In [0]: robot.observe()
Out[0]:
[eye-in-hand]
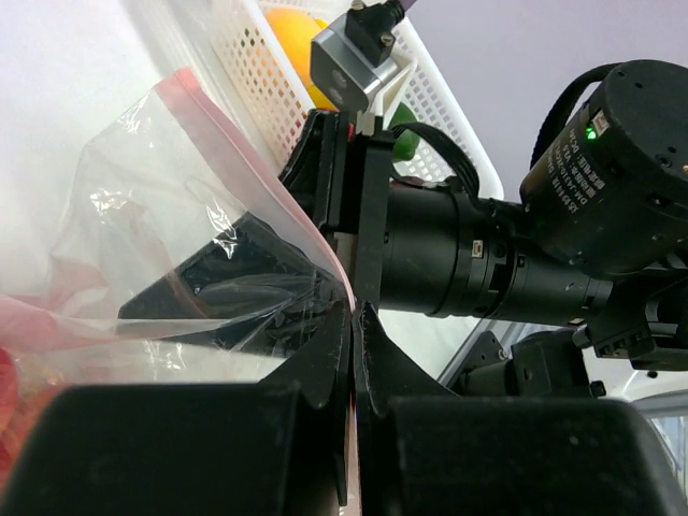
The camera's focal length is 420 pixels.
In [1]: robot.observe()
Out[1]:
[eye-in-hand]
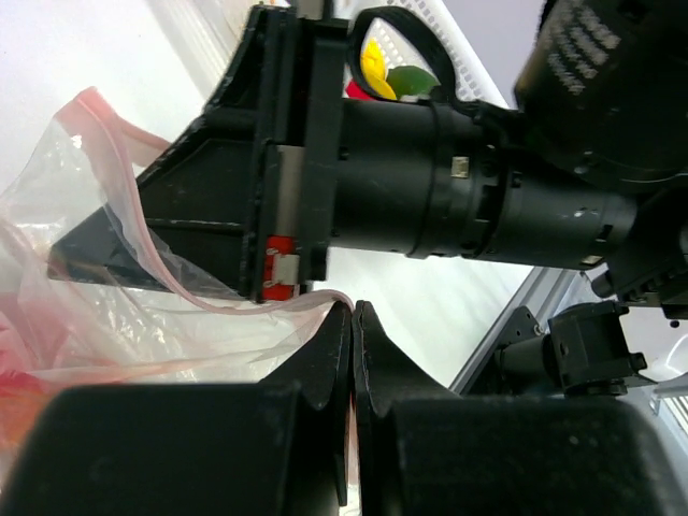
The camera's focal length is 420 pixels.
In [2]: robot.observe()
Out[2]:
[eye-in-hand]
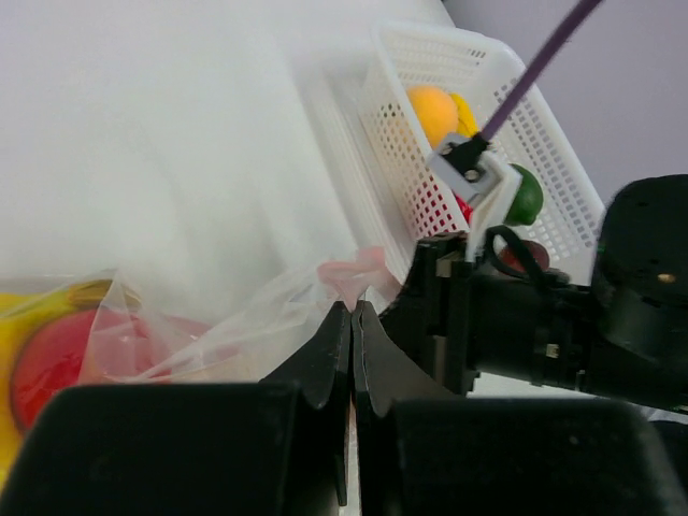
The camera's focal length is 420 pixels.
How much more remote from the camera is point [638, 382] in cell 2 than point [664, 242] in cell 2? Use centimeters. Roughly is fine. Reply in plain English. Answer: Roughly 5 cm farther from the camera.
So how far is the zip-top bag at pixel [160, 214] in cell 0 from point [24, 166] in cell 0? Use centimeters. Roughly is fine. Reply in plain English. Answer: Roughly 9 cm.
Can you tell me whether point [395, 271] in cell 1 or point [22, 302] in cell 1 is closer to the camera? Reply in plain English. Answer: Point [22, 302] in cell 1, I think.
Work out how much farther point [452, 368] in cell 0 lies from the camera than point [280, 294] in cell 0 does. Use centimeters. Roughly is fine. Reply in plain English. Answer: My estimate is 33 cm.
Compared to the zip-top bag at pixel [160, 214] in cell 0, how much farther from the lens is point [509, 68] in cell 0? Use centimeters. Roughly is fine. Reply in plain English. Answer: Roughly 30 cm farther from the camera.
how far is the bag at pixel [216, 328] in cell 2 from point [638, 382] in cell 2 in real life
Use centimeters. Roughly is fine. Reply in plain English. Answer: Approximately 28 cm.
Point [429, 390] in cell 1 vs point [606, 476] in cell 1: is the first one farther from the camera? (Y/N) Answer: Y.
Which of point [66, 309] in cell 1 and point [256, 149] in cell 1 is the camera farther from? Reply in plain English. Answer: Point [66, 309] in cell 1, I'd say.
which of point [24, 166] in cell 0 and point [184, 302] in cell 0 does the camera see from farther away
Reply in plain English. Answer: That's point [24, 166] in cell 0.
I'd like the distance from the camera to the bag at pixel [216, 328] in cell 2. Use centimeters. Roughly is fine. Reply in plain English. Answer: That's 34 cm.
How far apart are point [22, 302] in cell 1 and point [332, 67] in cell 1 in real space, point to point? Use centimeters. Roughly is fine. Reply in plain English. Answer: 24 cm or so.
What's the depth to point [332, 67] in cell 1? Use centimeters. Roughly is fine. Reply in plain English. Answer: The depth is 13 cm.
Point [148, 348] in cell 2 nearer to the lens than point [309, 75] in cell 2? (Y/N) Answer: Y.
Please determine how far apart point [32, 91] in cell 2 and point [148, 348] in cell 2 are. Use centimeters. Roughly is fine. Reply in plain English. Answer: approx 24 cm
